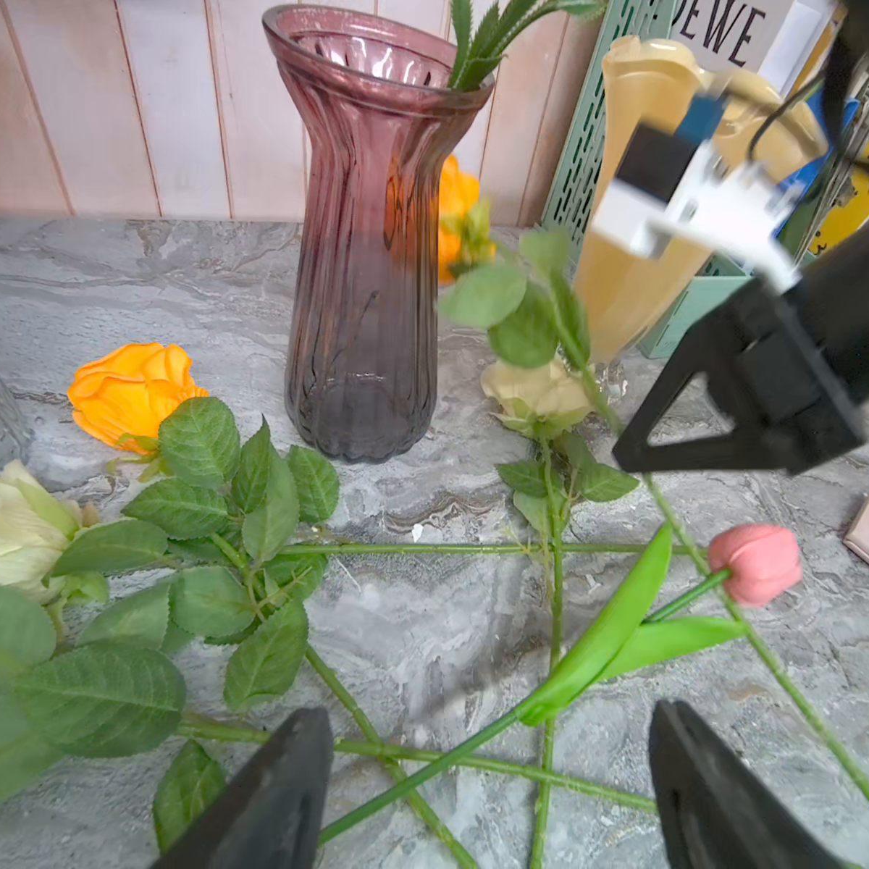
Q1. A person stands opposite the camera, facing it. Is 'reach right from the orange rose near (127, 390)' the right advice for getting the purple vase?
A1. no

Q2. If this photo were rotated a quarter turn counterclockwise, would the purple vase end up above or below the orange rose near (127, 390)?
A2. above

